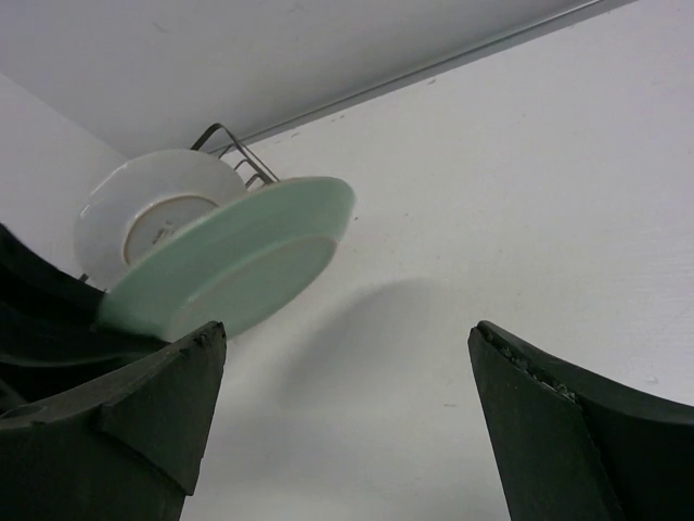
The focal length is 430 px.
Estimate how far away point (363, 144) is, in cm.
57.6
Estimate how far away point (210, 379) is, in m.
0.132
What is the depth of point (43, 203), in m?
0.824
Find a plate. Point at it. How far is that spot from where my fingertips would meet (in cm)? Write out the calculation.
Where the fingertips would meet: at (346, 330), depth ≈ 14.9 cm
Plate: at (230, 268), depth ≈ 24.2 cm
Ahead = object depth - fingertip depth = 24.2 - 14.9 = 9.3 cm
Right of the fingertips ≈ -6.7 cm
Down from the fingertips ≈ -2.0 cm
Total distance = √(ahead² + right² + down²) = √(9.3² + (-6.7)² + (-2.0)²) = 11.6 cm
